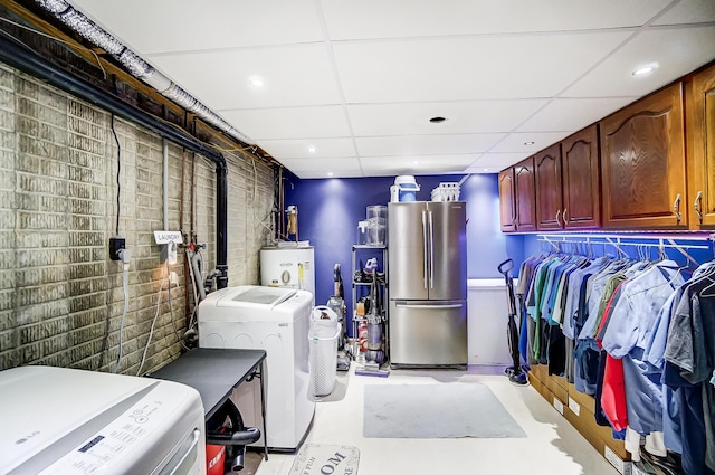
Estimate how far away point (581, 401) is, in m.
2.488
